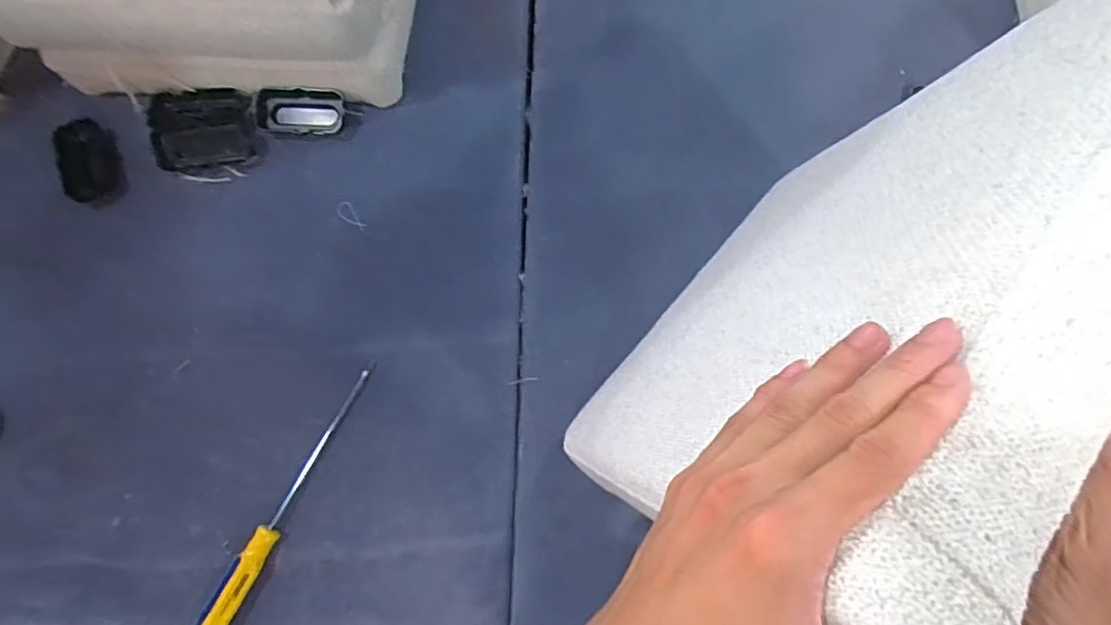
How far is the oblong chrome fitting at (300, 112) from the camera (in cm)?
74.0
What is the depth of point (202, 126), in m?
0.720
